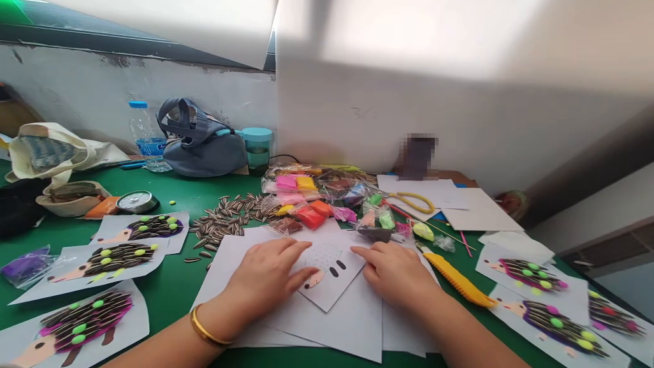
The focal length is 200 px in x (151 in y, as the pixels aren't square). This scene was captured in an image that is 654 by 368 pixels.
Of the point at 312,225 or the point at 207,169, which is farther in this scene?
the point at 207,169

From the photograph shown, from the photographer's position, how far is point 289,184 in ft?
1.54

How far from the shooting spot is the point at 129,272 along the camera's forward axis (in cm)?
30.2

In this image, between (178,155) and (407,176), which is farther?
(407,176)

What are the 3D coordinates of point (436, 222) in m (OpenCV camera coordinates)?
(0.263, 0.123, 0.518)

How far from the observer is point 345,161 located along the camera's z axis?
643 mm

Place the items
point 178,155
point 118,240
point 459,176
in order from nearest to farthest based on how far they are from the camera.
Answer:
point 118,240 → point 178,155 → point 459,176

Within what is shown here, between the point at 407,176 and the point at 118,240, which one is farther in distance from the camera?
the point at 407,176

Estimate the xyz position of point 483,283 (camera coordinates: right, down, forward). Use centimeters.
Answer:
(28.1, 23.7, 39.9)

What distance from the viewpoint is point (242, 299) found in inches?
9.58

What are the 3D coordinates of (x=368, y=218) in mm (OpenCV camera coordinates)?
(90, 101, 461)

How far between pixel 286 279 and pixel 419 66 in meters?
0.57

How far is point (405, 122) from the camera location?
1.734ft

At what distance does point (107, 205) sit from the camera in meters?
0.39

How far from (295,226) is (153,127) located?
1.581 feet

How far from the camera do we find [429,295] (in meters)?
0.27

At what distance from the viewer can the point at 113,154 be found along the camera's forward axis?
51.4 centimetres

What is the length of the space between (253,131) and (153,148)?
263 mm

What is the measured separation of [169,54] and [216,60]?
9.7 cm

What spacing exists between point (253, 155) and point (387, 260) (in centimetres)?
43.4

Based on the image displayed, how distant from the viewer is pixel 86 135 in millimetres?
541

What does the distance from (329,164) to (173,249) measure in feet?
1.53

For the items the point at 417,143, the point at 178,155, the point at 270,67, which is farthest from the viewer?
the point at 417,143
